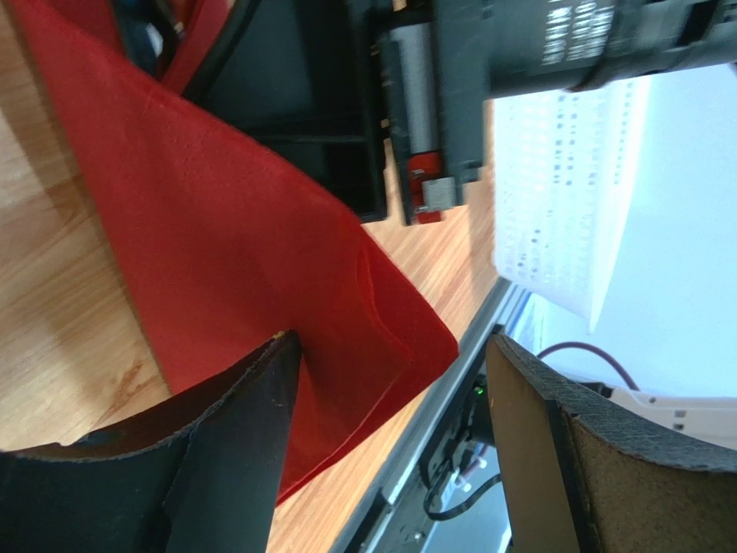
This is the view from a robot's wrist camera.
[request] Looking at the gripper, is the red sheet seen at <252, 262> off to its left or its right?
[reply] Left
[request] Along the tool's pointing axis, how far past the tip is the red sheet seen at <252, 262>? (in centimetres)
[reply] 1.1 centimetres
